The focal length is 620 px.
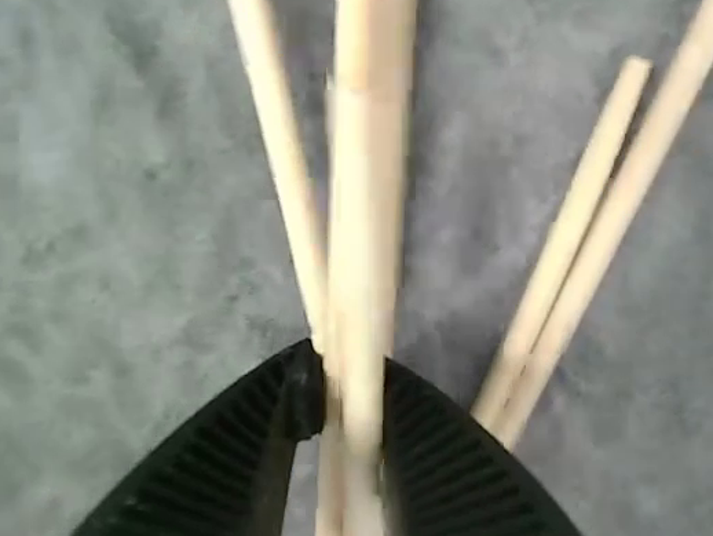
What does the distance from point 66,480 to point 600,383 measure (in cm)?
14.1

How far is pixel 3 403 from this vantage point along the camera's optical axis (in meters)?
0.16

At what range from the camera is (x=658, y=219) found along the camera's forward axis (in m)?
0.14

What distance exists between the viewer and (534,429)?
159 millimetres

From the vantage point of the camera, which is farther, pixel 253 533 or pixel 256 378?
pixel 256 378

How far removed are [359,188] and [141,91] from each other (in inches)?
1.90

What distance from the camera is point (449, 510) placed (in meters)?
0.09

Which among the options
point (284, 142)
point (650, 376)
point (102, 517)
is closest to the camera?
point (102, 517)

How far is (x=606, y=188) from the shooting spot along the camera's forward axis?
13.1cm

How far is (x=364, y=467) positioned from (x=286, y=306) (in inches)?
1.60

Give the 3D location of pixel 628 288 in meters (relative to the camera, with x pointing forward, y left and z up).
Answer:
(0.142, -0.062, -0.005)

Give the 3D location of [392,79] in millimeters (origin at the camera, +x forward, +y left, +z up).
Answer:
(111, -6, 33)

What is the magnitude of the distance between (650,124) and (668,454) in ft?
0.29

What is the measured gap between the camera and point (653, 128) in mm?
123

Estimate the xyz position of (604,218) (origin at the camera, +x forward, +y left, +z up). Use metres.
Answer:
(0.131, -0.052, 0.010)

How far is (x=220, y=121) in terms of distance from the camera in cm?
12.6

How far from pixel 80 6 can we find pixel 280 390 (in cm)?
8.0

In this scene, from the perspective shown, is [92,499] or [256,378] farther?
[92,499]

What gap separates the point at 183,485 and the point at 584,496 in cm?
12.1

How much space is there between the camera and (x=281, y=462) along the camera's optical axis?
10.7 centimetres

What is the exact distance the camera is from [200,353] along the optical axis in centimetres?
15.1

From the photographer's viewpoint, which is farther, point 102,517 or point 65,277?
point 65,277

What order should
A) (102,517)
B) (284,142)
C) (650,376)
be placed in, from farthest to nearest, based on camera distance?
(650,376), (284,142), (102,517)
